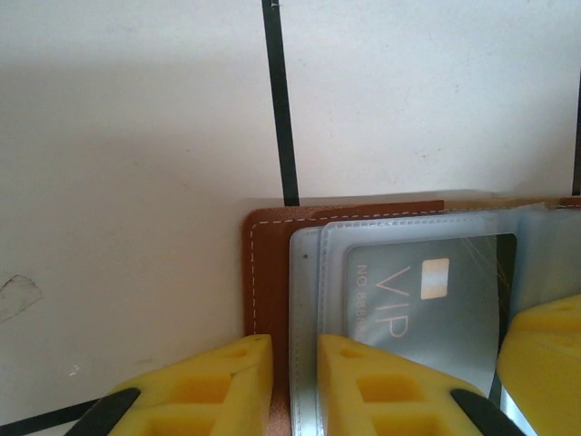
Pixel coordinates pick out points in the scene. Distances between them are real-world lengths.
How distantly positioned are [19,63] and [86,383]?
2.76 inches

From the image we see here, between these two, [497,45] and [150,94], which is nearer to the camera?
[150,94]

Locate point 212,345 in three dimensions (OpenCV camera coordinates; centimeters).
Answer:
(-1.9, 3.2, 9.1)

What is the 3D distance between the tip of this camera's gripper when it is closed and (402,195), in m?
0.051

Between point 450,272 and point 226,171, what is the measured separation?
6.7 cm

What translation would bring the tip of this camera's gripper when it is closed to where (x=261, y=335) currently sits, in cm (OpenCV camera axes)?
(-0.8, -0.6, -0.6)

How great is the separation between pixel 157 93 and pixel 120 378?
0.067 metres

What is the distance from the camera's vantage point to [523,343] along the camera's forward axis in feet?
0.303

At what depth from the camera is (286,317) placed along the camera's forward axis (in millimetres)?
91

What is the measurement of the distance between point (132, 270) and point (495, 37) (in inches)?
4.47

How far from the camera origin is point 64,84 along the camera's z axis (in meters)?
0.071

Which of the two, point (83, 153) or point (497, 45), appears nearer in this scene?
point (83, 153)

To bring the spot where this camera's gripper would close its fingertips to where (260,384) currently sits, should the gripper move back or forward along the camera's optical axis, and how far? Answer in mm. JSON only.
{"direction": "back", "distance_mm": 19}

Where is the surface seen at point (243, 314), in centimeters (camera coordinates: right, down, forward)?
(-1.1, 2.4, 9.1)

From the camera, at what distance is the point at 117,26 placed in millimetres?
72

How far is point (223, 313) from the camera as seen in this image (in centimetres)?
9.0

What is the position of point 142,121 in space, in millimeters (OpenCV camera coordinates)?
(-31, -21, 77)

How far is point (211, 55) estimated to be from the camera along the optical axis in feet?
0.257

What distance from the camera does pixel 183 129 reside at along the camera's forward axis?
79mm

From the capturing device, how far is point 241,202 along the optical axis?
86mm

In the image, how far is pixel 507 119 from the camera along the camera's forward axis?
4.15 inches

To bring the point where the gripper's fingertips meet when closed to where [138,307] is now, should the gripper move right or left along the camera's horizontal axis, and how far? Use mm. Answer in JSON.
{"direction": "left", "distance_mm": 37}

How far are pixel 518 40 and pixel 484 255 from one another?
62mm

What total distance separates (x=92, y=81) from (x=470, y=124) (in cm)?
9.7

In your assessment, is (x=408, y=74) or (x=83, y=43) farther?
(x=408, y=74)
